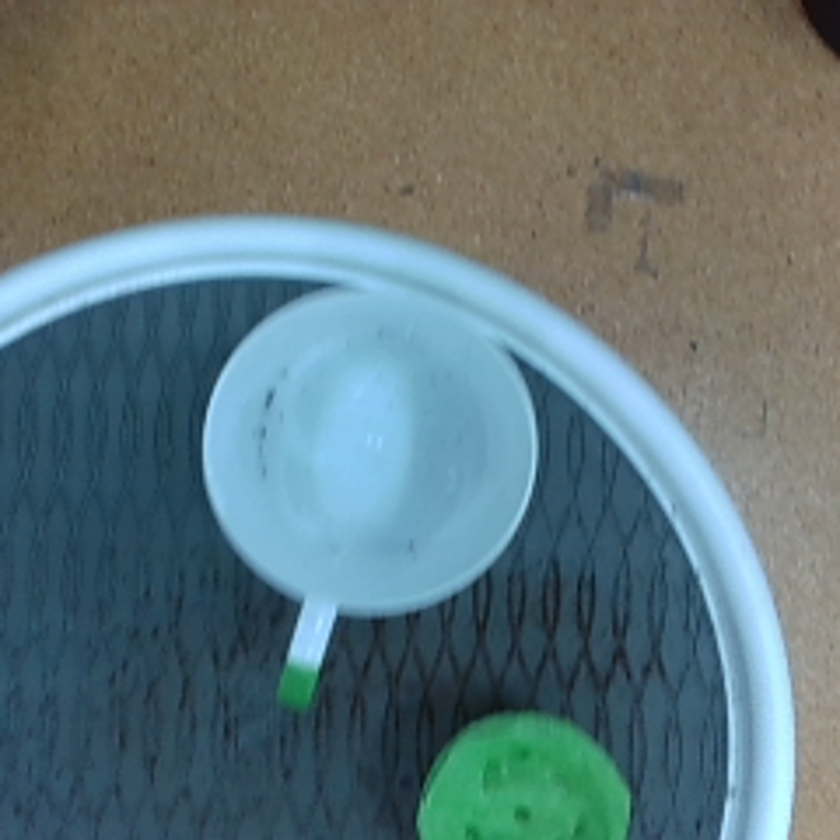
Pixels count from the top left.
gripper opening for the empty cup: 72 mm
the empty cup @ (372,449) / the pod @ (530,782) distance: 96 mm
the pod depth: 274 mm
